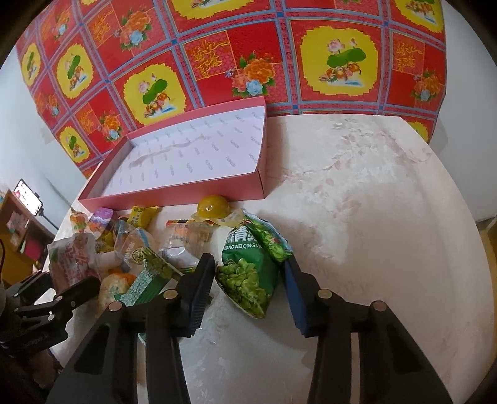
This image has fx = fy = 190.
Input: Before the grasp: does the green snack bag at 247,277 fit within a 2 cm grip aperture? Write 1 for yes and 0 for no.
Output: 0
